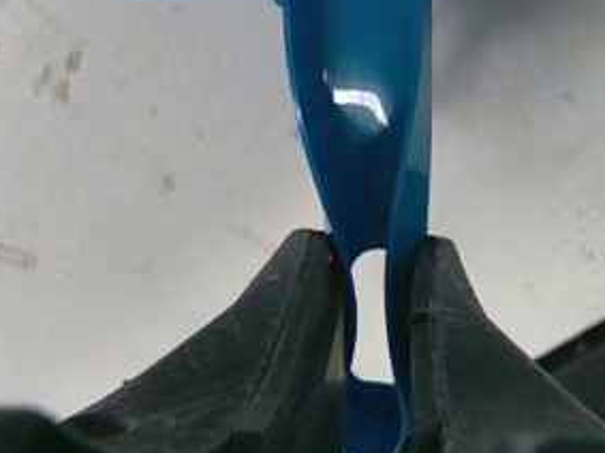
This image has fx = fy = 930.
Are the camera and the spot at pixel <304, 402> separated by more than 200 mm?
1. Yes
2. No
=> 2. No
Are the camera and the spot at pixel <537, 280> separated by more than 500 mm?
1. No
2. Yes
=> 1. No
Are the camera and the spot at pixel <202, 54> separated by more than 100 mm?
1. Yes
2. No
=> 1. Yes
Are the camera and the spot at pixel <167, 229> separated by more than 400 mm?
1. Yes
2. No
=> 2. No
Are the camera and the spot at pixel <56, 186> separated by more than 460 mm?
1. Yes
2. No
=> 2. No
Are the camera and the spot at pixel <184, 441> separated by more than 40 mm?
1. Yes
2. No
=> 1. Yes
